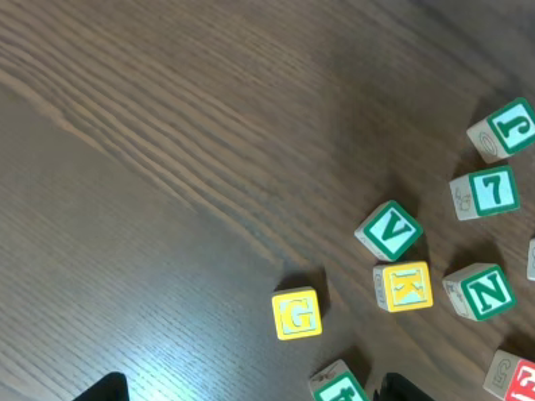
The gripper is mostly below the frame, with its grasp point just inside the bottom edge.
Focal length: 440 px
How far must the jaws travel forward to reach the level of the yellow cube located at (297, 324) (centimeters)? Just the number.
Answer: 16.9
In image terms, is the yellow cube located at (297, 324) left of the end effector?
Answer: No.
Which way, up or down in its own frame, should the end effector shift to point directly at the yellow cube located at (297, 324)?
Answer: down
